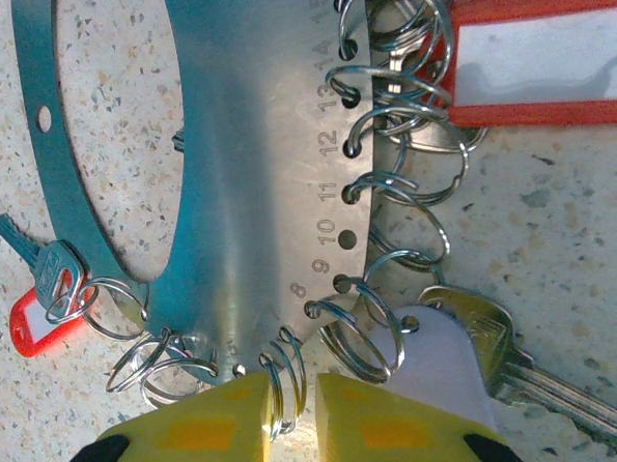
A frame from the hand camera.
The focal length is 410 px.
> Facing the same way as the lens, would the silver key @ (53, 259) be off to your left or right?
Left
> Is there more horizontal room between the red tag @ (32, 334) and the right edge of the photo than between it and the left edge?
Yes
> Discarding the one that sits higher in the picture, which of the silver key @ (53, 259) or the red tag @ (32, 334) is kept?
The red tag
